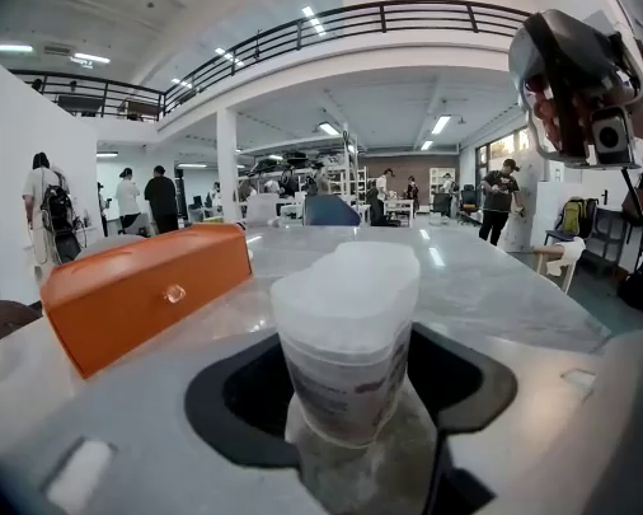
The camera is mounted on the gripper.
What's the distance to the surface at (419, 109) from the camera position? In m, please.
2.92
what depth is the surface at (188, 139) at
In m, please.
3.89
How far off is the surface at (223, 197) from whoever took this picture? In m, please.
3.01
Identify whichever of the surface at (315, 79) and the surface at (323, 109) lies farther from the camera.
surface at (323, 109)
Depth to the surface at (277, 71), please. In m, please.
1.94
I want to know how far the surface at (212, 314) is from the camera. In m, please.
0.21
